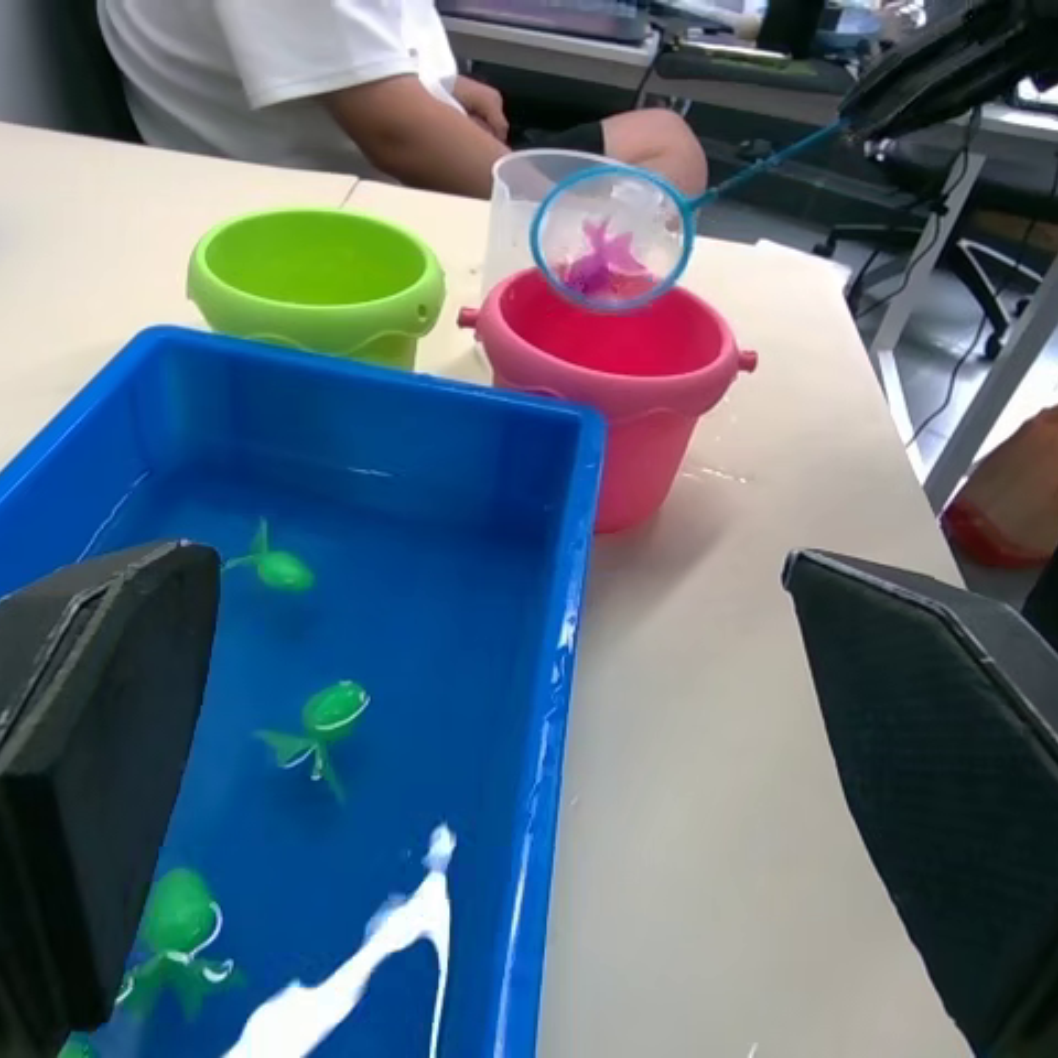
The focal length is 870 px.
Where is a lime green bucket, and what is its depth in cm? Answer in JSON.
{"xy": [322, 281], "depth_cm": 46.0}
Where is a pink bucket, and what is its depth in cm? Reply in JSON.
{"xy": [649, 347], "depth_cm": 42.0}
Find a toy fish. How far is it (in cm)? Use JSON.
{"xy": [331, 715], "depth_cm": 28.7}
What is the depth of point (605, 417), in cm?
34.2
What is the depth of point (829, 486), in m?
0.466
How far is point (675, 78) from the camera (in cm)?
111.5
